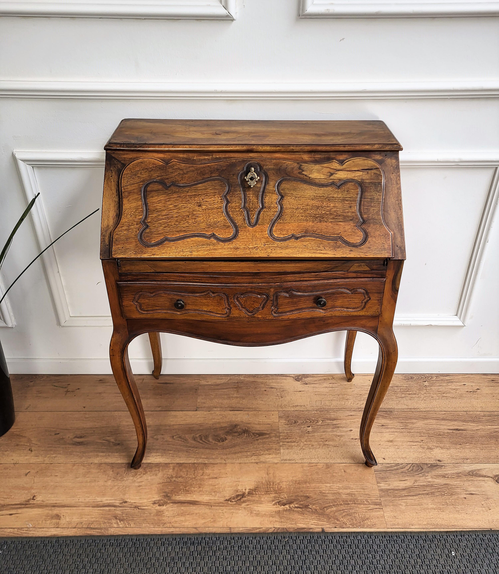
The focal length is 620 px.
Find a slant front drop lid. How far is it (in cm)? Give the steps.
Position in the image: (252, 240)
Edges: (103, 240), (402, 240)
Apparent size = 402 − 103 = 299 px
True size ≈ 75.3 cm
Depth = focal length × true size / apparent size = 620 × 75.3 / 299 = 156.1 cm
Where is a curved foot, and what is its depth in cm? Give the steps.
Position in the image: (128, 391)
Edges: (115, 331), (139, 468)
Apparent size = √((139 − 115)² + (468 − 331)²) = 139 px
True size ≈ 38.8 cm
Depth = focal length × true size / apparent size = 620 × 38.8 / 139 = 173.1 cm
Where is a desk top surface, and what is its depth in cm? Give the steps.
Position in the image: (252, 135)
Edges: (112, 135), (394, 137)
Apparent size = √((394 − 112)² + (137 − 135)²) = 282 px
True size ≈ 75.0 cm
Depth = focal length × true size / apparent size = 620 × 75.0 / 282 = 164.9 cm
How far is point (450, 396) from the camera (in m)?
2.14
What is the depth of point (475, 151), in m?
1.85
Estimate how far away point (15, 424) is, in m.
2.04
